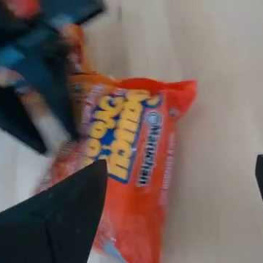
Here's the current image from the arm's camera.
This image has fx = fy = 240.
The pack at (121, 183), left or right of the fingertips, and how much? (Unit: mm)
The left/right gap between the gripper fingers and the pack at (121, 183) measures 33 mm left.
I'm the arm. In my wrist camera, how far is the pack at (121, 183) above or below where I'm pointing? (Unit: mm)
In the wrist camera image, the vertical offset of the pack at (121, 183) from the gripper's pointing line is 29 mm down.
